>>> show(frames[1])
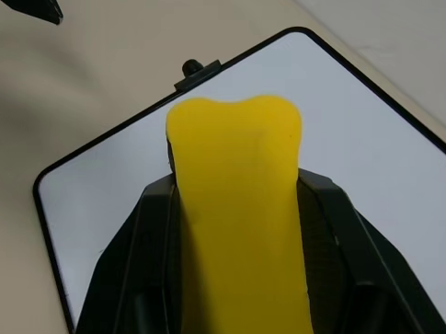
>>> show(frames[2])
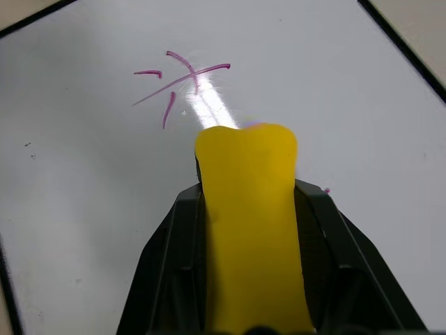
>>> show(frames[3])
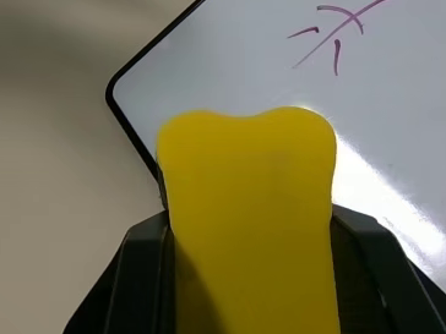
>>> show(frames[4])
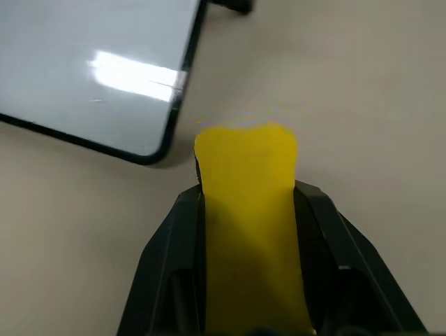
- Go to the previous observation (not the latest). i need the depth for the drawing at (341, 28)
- about 197 mm
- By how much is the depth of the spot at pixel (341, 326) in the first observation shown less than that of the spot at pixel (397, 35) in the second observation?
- 78 mm
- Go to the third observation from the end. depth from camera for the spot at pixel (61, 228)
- about 128 mm
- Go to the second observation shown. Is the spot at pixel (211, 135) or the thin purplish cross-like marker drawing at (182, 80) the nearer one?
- the spot at pixel (211, 135)
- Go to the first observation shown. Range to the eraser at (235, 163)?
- about 92 mm
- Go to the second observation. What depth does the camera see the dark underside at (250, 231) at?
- about 81 mm
